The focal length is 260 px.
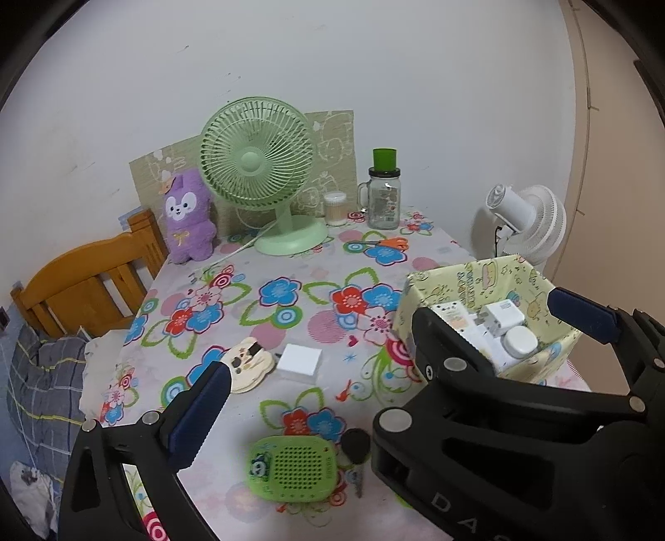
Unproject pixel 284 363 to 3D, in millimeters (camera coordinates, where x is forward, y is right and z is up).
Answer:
(285, -58, -84)

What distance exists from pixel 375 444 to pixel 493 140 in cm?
93.3

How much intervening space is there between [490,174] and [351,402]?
851 millimetres

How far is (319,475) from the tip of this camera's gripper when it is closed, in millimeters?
156

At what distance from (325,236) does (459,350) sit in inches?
20.20

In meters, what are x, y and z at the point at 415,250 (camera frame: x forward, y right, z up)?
(0.497, 0.163, 0.082)

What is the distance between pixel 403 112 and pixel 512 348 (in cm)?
61.1

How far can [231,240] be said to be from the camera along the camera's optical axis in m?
0.603

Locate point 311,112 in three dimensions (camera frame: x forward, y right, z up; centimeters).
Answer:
(50.2, -5.8, 42.7)

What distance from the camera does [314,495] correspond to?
17.8cm

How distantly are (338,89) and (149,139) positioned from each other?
48.2cm

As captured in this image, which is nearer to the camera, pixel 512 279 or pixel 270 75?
pixel 512 279

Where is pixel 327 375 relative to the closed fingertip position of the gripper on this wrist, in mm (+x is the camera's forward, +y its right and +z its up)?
(163, -9, -66)

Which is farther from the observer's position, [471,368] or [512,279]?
[512,279]

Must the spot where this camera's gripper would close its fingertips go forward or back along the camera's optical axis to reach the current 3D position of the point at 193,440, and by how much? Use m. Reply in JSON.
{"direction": "back", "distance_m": 0.062}

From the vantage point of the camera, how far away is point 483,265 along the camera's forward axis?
0.287 m

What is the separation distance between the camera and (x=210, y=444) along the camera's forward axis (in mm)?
223

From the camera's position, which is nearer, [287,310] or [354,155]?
[287,310]

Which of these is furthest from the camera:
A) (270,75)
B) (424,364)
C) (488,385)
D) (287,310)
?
(270,75)

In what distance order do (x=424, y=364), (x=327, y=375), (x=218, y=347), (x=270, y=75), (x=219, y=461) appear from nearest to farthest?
(x=424, y=364) < (x=219, y=461) < (x=327, y=375) < (x=218, y=347) < (x=270, y=75)

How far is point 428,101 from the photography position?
0.523 meters

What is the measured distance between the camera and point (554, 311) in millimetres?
116

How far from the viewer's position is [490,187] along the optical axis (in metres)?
0.723

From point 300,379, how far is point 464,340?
23.9cm

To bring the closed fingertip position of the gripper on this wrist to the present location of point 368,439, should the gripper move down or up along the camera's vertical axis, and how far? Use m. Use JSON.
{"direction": "down", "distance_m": 0.115}

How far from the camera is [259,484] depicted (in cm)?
18.6

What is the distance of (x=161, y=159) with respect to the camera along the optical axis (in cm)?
46.3
